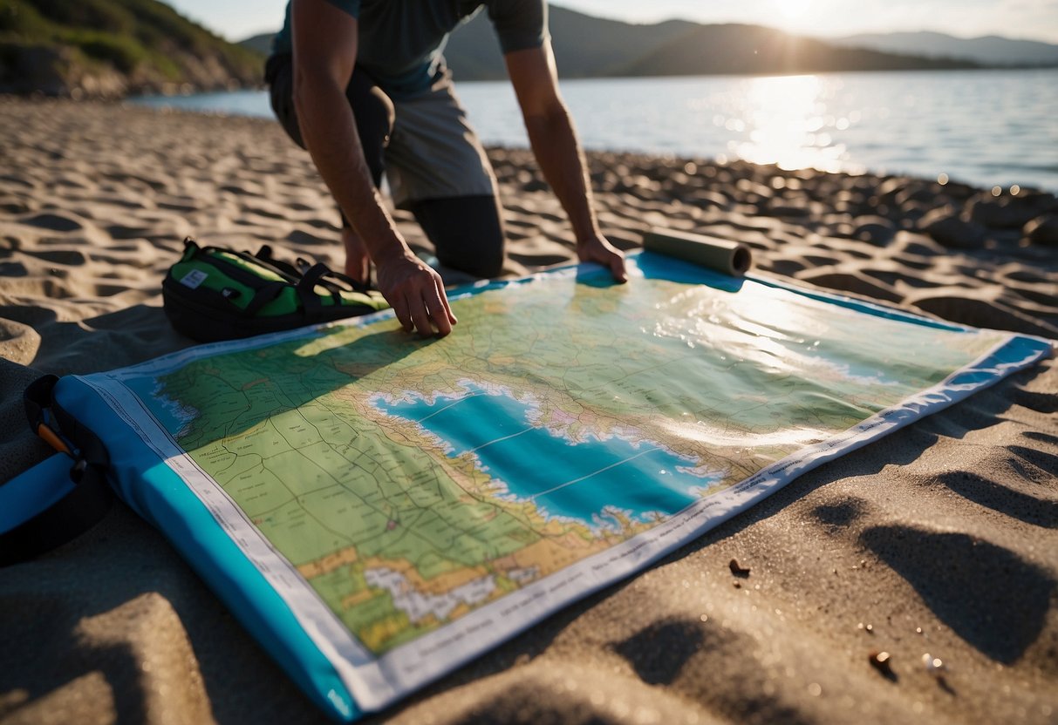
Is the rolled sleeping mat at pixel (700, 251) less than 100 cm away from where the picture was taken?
No
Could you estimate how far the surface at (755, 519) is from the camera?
103 cm
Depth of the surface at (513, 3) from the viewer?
172 cm
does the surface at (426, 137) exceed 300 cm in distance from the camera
No
